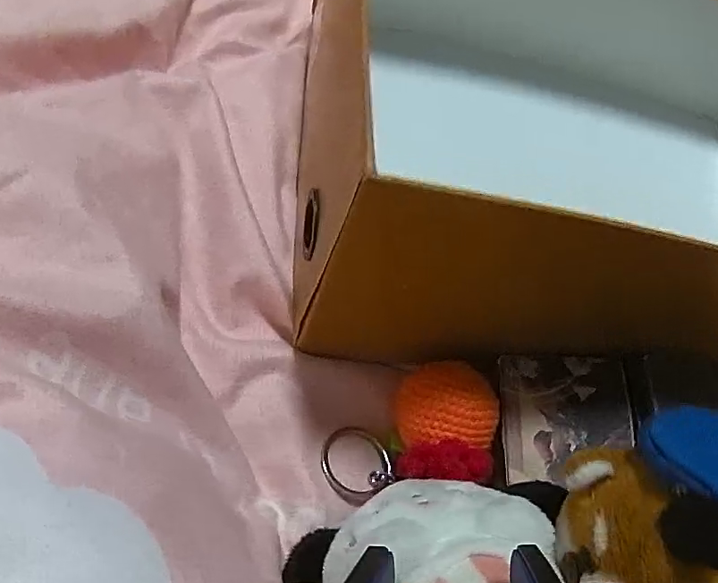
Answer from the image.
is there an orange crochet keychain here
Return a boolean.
True
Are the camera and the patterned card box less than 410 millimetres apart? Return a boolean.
True
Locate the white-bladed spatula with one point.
Not in view
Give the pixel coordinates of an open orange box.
(594, 306)
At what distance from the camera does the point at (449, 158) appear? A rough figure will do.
325 millimetres
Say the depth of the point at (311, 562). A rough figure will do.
212 millimetres
